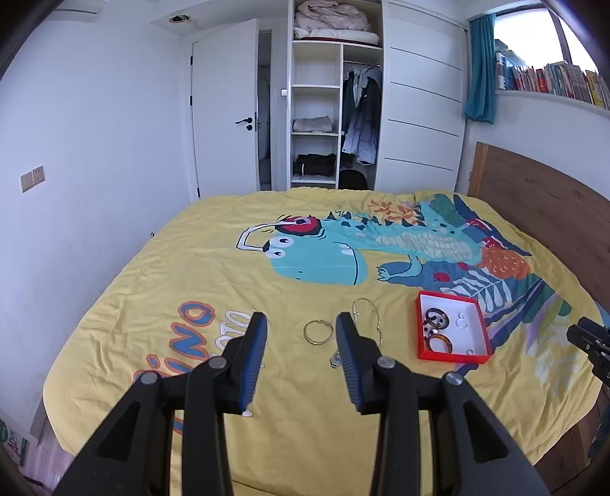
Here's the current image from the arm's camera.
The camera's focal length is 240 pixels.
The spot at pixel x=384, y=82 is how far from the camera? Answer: 122.3 centimetres.
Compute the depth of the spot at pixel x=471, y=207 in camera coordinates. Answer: 100.9 centimetres.
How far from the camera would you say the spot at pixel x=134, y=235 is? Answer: 151.0 centimetres.
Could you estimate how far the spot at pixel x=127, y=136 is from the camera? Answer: 122.0 centimetres.
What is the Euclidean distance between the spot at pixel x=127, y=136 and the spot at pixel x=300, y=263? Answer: 166.6 centimetres.
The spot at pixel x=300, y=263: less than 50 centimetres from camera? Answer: Nope.
